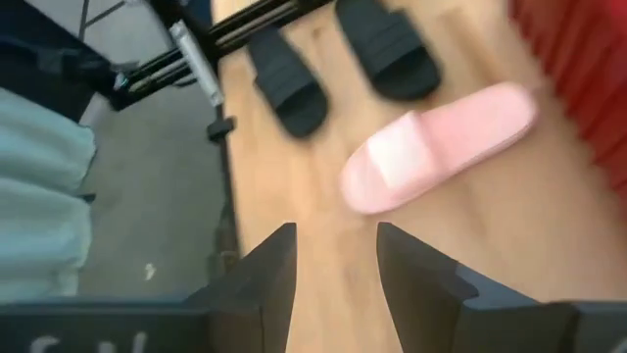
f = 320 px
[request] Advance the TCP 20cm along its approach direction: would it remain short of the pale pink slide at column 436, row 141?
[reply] yep
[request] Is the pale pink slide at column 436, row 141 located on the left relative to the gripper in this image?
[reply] nope
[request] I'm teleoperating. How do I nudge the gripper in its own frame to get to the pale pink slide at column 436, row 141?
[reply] 152mm to the right, 44mm down, 307mm forward
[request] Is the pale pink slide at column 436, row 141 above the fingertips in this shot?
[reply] yep
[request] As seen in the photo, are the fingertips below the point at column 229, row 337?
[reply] nope
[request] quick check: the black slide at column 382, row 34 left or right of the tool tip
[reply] right
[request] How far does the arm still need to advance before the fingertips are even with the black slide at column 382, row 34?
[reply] 399mm
